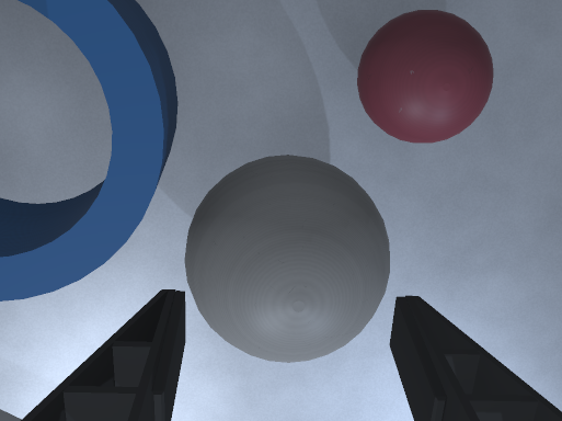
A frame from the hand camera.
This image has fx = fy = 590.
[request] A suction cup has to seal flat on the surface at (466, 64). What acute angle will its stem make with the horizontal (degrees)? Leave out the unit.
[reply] 66
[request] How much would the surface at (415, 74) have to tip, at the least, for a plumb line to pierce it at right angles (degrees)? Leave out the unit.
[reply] 25
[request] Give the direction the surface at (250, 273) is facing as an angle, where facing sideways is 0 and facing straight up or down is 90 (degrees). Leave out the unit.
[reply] 64
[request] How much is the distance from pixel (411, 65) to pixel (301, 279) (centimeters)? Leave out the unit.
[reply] 7
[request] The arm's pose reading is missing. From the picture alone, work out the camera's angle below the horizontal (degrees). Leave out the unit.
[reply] 69
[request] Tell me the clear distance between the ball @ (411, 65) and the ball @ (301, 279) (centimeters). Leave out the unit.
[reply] 2
